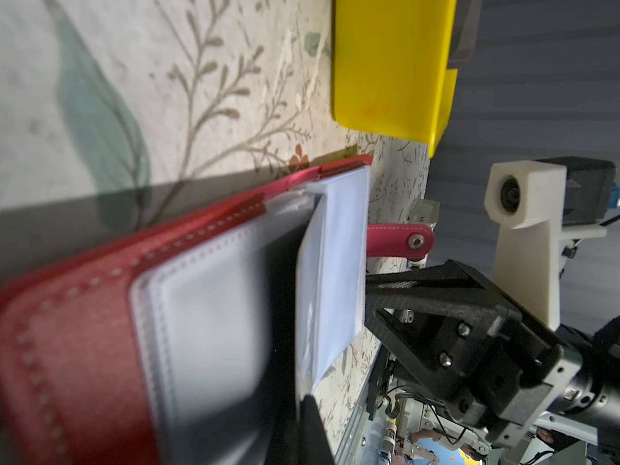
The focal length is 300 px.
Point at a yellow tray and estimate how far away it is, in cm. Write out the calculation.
Location: (394, 82)
Endpoints: (333, 66), (445, 68)
Size in pixels = √((445 - 333)² + (68 - 66)²) = 112 px
Physical size ≈ 4.0 cm
Distance from the camera = focal length × physical size / size in pixels = 300 × 4.0 / 112 = 10.7 cm
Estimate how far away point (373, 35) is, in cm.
10.1
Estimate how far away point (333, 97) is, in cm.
12.2
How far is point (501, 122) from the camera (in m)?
0.550
